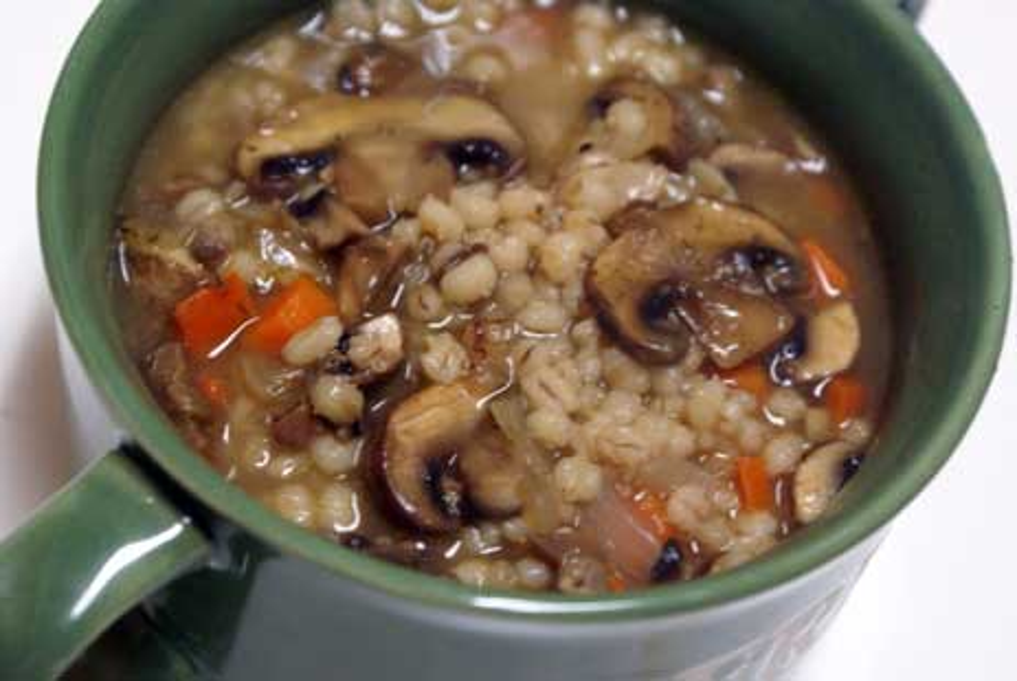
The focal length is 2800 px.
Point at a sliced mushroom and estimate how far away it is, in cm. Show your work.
Pixel: (378, 119)
Edge pixels: (240, 146), (510, 124)
Apparent size = sqrt((510 - 240)^2 + (146 - 124)^2) = 271 px
Actual size: about 3.5 cm
Depth = focal length * actual size / apparent size = 2800 * 3.5 / 271 = 36.2 cm
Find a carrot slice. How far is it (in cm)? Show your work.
Pixel: (288, 315)
Edge pixels: (244, 345), (323, 291)
Apparent size = sqrt((323 - 244)^2 + (345 - 291)^2) = 96 px
Actual size: about 1.2 cm
Depth = focal length * actual size / apparent size = 2800 * 1.2 / 96 = 35.0 cm
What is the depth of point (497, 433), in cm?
33.1
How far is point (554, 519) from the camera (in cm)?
32.5
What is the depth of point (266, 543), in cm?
28.4
